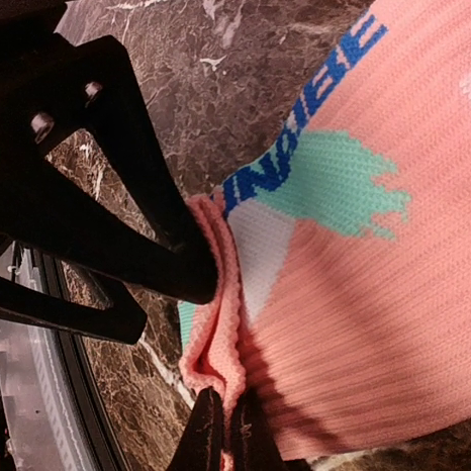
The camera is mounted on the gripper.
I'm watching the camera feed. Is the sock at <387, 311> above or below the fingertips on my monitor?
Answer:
Above
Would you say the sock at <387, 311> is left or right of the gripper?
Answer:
Right
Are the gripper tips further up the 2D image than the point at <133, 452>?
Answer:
Yes
